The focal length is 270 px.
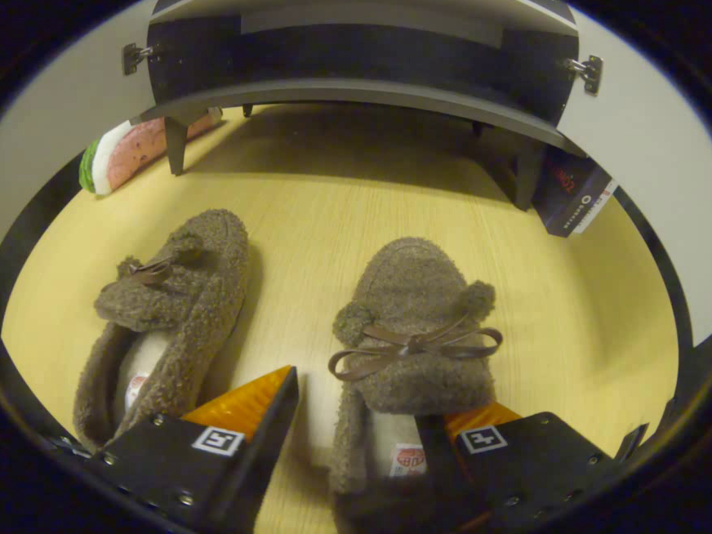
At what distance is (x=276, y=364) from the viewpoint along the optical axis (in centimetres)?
15.4

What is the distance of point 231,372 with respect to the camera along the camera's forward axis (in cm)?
14.7

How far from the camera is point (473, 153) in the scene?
1.085 ft

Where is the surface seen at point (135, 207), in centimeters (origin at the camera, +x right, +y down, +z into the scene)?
(-29.4, -8.9, 24.8)

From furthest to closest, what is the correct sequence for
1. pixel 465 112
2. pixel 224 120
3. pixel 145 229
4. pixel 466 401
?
1. pixel 224 120
2. pixel 145 229
3. pixel 465 112
4. pixel 466 401

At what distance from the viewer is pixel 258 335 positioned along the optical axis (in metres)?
0.17

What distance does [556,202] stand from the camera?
21.5 centimetres

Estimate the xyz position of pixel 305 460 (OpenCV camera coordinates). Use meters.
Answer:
(-0.030, 0.132, 0.115)

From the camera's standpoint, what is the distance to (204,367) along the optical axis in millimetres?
126

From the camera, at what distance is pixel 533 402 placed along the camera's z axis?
134 millimetres

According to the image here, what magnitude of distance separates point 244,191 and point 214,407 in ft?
0.81

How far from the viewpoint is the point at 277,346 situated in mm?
162

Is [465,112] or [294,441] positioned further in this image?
[465,112]

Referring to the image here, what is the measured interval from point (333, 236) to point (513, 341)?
17.6 cm

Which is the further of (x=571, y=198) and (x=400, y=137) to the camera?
(x=400, y=137)

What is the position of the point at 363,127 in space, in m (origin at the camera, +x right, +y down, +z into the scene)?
(0.013, -0.251, 0.362)

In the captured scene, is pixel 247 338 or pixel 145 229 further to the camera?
pixel 145 229

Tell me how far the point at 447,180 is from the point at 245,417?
1.018 feet

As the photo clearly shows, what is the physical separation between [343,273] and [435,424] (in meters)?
0.14

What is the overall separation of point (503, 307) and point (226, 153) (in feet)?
1.32

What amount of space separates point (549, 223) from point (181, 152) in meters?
0.46

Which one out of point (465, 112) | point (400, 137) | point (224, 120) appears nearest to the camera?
point (465, 112)

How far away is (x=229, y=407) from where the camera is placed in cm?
9.2
